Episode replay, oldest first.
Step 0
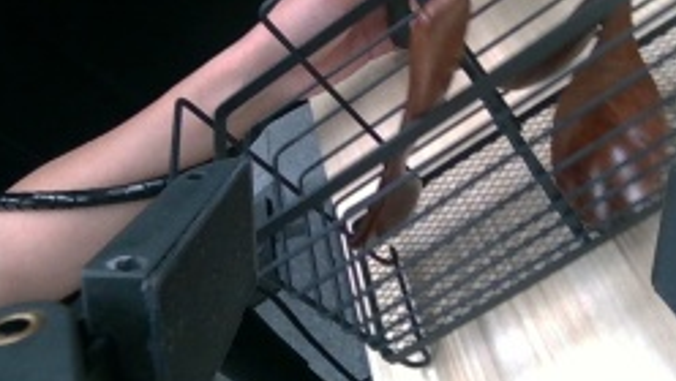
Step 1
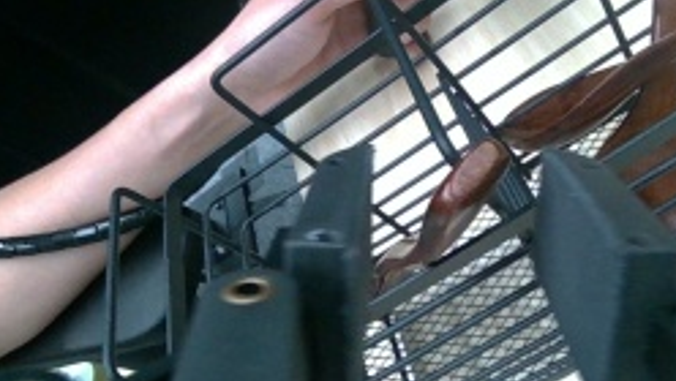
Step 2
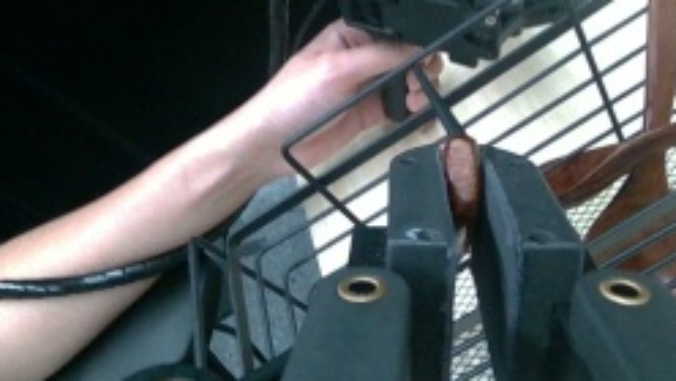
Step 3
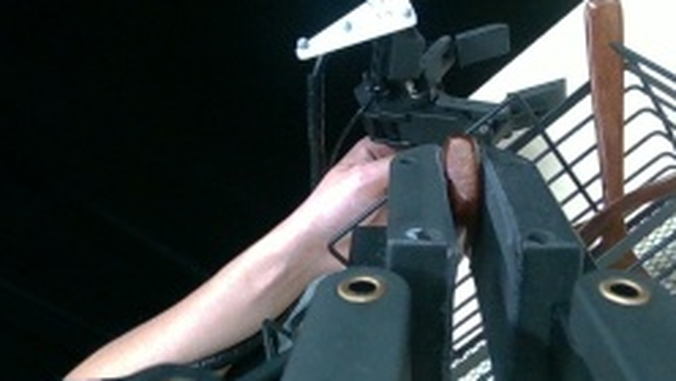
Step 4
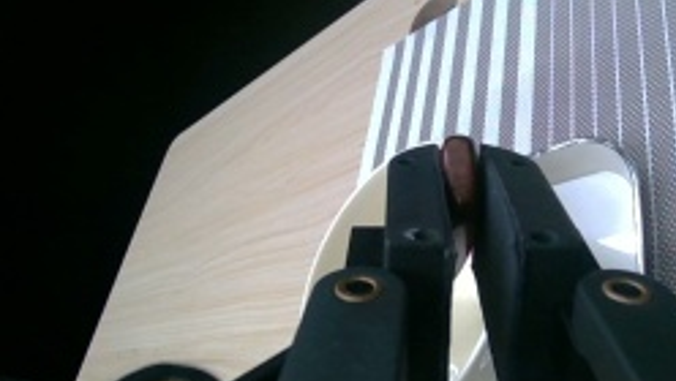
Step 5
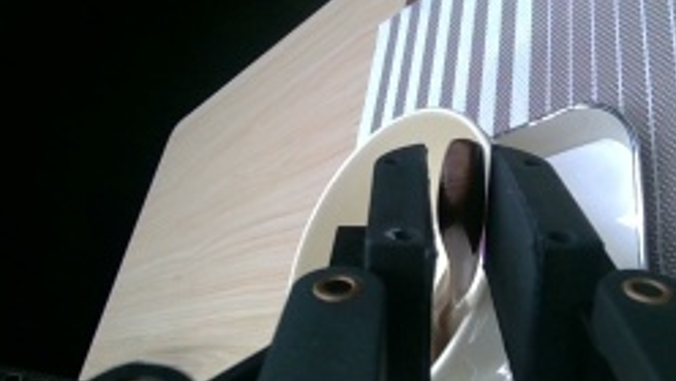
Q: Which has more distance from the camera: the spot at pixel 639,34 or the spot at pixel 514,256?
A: The spot at pixel 639,34
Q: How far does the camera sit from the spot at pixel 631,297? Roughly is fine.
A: ~66 millimetres
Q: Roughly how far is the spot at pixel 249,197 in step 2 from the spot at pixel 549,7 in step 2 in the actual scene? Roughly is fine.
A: ~209 millimetres
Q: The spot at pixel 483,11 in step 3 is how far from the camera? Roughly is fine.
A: ~1086 millimetres
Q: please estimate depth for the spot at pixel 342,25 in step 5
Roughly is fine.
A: ~527 millimetres
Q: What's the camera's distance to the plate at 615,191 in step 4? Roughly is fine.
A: ~244 millimetres
